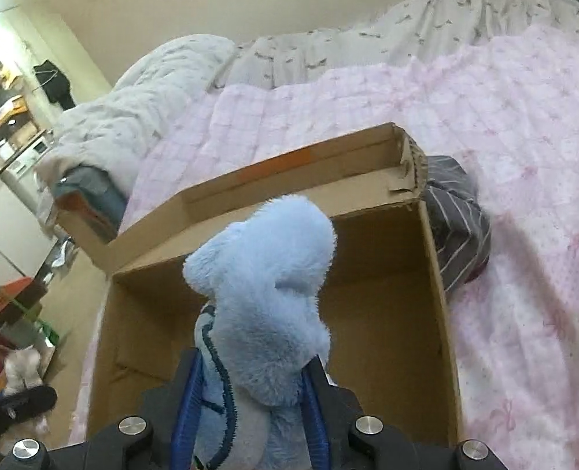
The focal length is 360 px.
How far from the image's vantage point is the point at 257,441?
0.346 feet

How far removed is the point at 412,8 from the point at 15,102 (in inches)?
121.32

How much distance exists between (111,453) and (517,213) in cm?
39.9

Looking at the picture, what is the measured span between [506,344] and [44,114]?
3.484 metres

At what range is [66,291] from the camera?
183.1 centimetres

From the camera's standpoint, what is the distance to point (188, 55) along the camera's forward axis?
1082 mm

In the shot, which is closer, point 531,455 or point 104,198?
point 531,455

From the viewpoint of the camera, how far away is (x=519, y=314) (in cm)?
26.7

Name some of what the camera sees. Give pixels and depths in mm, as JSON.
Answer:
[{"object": "light blue plush toy", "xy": [266, 297], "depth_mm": 98}, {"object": "dark striped garment", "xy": [457, 228], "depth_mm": 290}]

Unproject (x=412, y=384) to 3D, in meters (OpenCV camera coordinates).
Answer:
(0.101, 0.116, 0.256)

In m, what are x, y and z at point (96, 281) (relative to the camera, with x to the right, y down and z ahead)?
(-1.050, 0.239, 1.734)

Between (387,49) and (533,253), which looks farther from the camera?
(387,49)

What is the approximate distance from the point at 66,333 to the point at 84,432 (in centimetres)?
146.3

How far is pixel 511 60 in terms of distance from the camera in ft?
1.969

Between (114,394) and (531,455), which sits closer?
(531,455)

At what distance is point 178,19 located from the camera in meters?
1.417

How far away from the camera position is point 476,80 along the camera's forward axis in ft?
1.963

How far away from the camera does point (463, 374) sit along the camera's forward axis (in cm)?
25.4
